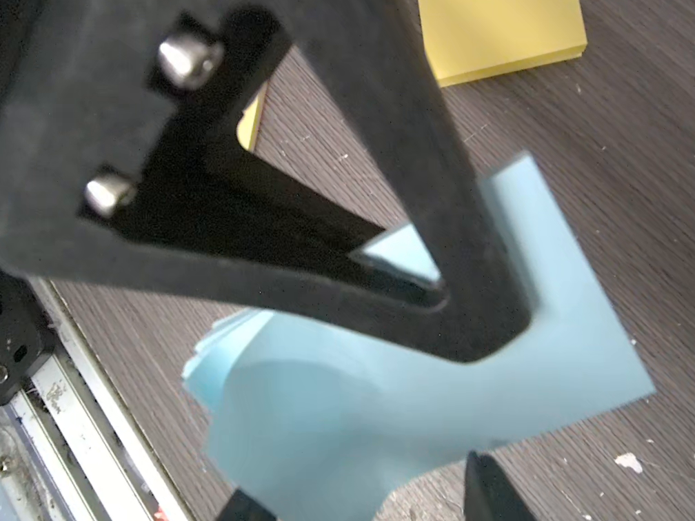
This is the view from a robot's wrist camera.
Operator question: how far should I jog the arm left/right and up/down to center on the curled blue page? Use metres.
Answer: Relative to where the gripper currently aims, the curled blue page lies 0.008 meters to the left and 0.015 meters up.
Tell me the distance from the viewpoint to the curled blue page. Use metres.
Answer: The distance between the camera and the curled blue page comes out to 0.090 meters.
